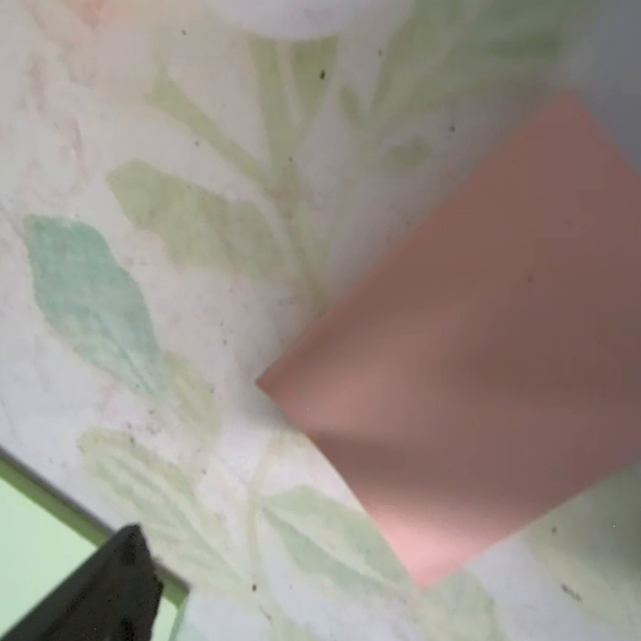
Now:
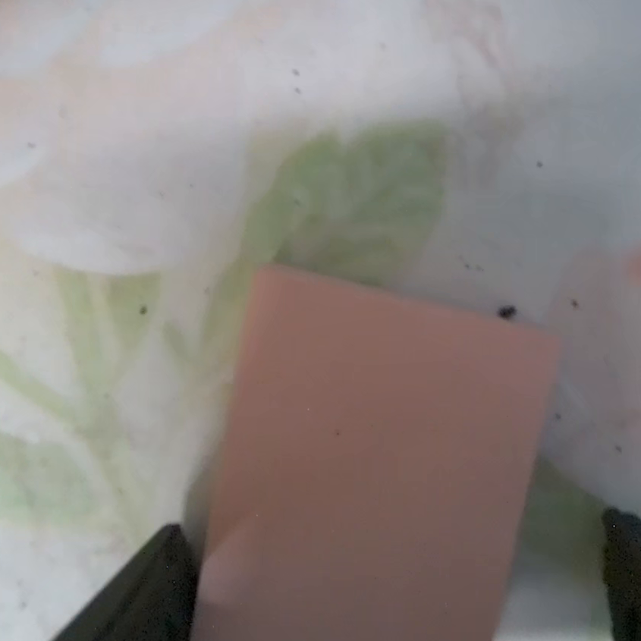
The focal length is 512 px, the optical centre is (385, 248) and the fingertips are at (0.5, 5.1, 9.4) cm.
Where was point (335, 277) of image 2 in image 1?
[508, 32]
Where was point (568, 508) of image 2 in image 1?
out of view
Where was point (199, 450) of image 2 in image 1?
[369, 215]
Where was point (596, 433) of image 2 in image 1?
out of view
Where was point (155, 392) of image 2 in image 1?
[331, 156]
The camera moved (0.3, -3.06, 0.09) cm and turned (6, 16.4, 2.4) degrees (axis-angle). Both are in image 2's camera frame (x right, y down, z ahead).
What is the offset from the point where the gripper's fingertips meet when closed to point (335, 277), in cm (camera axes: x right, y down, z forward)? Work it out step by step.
In image 1: (508, 32)
Lens distortion: small
With the camera's turn undone = (508, 32) rotated by (-6, -16.4, -2.4) degrees = (350, 96)
Shift in y = 96 - 277 = -181 px
Pixels from centre = 96 - 248 = -152 px
Depth = (focal length * move down - pixels from centre * move ahead) / shift = (512 * (-3.06) - (-152) * 0.09) / (-181) = (-1566.72 - (-13.68)) / (-181) = -1553.04 / (-181) = 8.6 cm
Right of the camera = (x - centre x) * depth / focal length = (335 - 385) * 8.6 / 512 = -0.8 cm
Down from the camera = (y - centre y) * depth / focal length = (277 - 248) * 8.6 / 512 = 0.5 cm
Offset = (right, down, depth) - fingertips = (-0.8, 0.5, 8.6) - (0.5, 5.1, 9.4) = (-1.3, -4.6, -0.8) cm
Between the fingers? no
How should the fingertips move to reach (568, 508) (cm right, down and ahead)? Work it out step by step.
In image 1: out of view, so can't triangulate
Depth ≈ 9.6 cm
Right of the camera ≈ 3.4 cm
Down from the camera ≈ 4.6 cm
Offset = (right, down, depth) - fingertips = (3.4, 4.6, 9.6) - (0.5, 5.1, 9.4) = (2.9, -0.5, 0.2) cm
Between the fingers? maybe
